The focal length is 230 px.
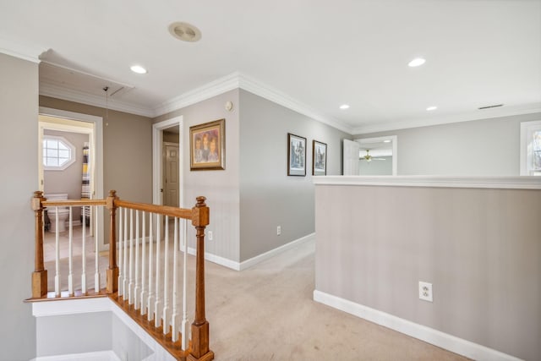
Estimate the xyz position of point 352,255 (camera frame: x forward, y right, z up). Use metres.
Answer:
(1.94, 0.70, -0.64)

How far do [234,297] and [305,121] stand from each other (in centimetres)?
303

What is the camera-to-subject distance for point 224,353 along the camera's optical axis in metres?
1.51

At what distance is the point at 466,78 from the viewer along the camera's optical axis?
286 cm

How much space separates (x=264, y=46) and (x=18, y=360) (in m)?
3.72

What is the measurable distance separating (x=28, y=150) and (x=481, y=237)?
149 inches

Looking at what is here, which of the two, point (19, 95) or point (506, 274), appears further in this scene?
point (19, 95)

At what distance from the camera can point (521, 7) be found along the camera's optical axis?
5.47 feet

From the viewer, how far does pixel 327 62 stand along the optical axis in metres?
2.52

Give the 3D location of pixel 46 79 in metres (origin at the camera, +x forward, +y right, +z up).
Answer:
(2.87, -2.81, 1.28)

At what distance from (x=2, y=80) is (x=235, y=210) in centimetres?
248

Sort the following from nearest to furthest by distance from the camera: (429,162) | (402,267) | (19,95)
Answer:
(402,267)
(19,95)
(429,162)

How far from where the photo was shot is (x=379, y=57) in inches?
94.7

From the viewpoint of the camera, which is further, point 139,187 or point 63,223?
point 63,223

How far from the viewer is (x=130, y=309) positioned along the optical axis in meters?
1.96

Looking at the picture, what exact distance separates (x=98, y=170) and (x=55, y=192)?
9.67 feet

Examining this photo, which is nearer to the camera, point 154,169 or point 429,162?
point 154,169

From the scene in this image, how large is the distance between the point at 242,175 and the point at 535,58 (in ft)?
11.1

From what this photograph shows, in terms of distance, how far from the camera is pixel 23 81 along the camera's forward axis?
7.08 ft

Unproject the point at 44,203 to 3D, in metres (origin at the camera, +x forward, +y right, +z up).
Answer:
(2.16, -2.15, -0.22)

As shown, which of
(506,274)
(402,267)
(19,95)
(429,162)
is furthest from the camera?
(429,162)

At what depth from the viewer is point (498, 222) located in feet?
4.57

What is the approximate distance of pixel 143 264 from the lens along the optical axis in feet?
5.73
